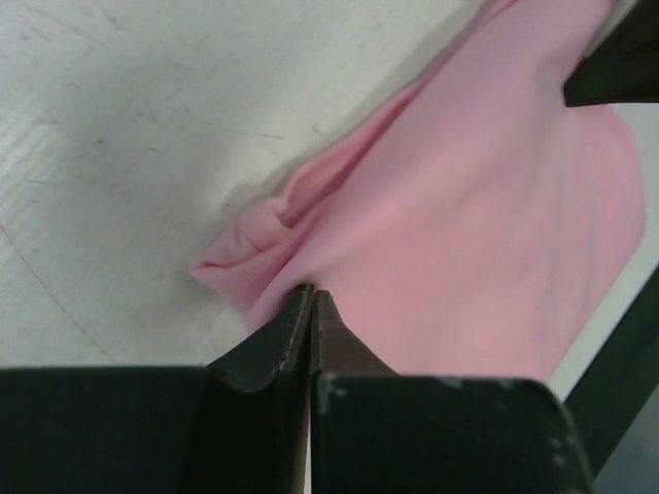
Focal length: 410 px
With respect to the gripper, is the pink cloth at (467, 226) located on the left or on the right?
right
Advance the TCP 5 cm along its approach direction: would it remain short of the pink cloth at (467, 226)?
yes
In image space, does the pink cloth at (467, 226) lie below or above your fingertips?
above
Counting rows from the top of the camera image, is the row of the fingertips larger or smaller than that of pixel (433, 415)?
smaller
